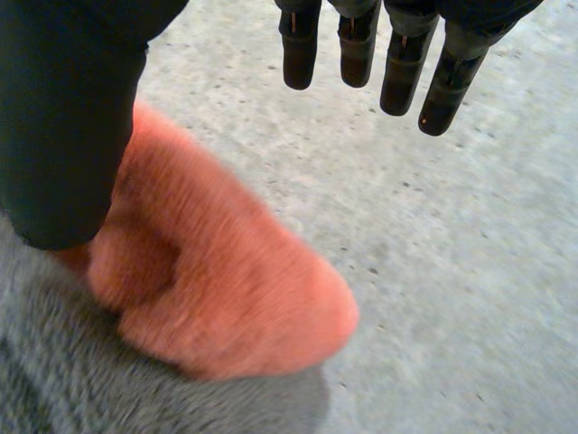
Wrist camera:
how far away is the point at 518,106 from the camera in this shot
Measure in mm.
567 mm.

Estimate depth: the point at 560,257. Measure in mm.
522 mm.

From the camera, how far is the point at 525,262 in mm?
523 mm.

